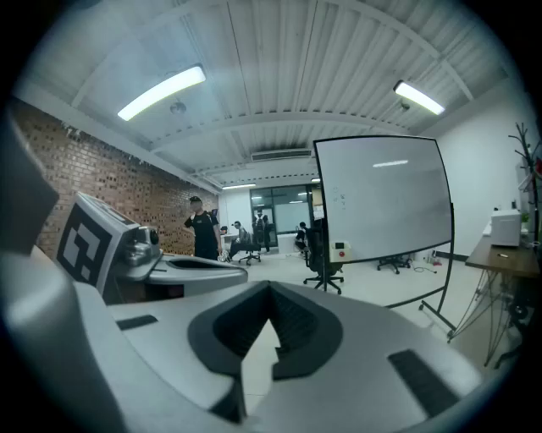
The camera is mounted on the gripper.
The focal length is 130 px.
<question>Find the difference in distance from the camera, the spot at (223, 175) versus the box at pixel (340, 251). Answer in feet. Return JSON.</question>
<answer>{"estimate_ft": 10.0}</answer>
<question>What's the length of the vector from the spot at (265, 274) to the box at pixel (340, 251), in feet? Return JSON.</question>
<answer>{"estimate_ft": 7.4}</answer>
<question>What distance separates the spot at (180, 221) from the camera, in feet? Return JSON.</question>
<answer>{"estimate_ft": 8.7}</answer>
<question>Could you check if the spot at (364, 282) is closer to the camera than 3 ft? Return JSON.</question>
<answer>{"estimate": false}</answer>
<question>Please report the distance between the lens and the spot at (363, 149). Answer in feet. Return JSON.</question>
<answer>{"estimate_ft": 2.4}</answer>
